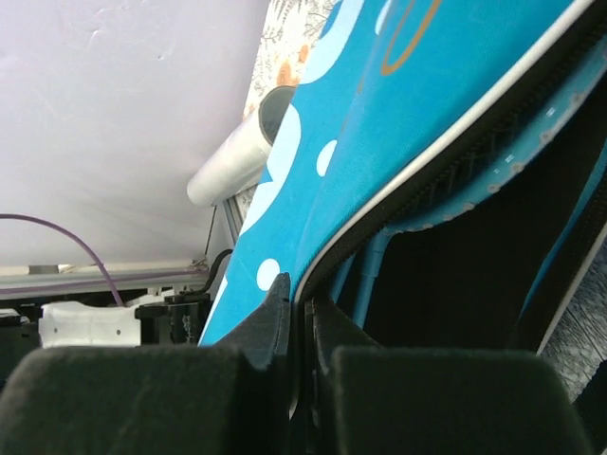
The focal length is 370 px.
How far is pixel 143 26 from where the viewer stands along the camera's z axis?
48.8cm

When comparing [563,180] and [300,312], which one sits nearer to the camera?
[300,312]

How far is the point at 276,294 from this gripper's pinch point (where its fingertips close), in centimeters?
3.6

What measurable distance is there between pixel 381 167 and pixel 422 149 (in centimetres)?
1.2

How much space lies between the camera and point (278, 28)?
457mm

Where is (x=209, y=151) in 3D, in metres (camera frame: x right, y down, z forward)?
(-0.167, -0.142, 0.656)

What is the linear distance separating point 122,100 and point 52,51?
0.098 metres

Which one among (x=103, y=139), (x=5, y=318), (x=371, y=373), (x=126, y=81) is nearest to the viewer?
(x=371, y=373)

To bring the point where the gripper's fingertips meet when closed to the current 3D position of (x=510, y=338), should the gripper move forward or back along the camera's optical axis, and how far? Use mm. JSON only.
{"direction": "forward", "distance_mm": 31}

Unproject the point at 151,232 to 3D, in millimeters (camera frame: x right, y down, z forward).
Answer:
(-308, 2, 750)

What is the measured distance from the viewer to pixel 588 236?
153 millimetres

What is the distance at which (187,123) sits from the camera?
60.6 cm

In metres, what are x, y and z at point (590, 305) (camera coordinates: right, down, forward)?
(0.119, 0.031, 0.152)

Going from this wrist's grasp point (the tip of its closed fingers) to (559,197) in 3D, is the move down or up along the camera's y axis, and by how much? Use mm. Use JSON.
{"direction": "up", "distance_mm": 34}

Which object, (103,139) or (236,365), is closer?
(236,365)

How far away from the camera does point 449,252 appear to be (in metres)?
0.207

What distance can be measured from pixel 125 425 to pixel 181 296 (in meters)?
0.451

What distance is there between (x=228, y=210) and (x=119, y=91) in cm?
24.8

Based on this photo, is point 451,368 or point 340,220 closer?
point 451,368

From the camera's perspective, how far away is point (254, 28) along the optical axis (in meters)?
0.532

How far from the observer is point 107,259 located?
30.00 inches

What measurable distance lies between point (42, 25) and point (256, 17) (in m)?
0.269

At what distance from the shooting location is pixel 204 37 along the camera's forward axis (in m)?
0.521

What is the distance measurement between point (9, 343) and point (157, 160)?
1.342 ft

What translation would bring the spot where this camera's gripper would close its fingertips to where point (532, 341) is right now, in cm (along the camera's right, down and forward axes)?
(10.8, 3.2, 2.2)

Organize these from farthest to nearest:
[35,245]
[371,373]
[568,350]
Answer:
[35,245], [568,350], [371,373]

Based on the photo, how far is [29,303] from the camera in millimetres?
525
